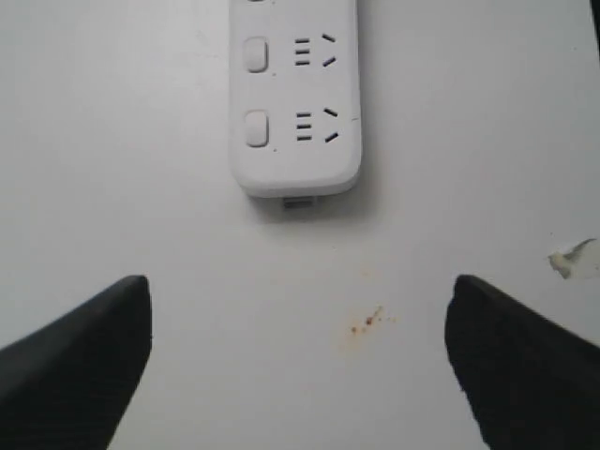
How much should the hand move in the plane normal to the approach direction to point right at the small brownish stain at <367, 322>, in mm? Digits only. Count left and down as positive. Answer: (-36, 78)
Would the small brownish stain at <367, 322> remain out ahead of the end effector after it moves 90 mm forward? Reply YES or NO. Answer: YES
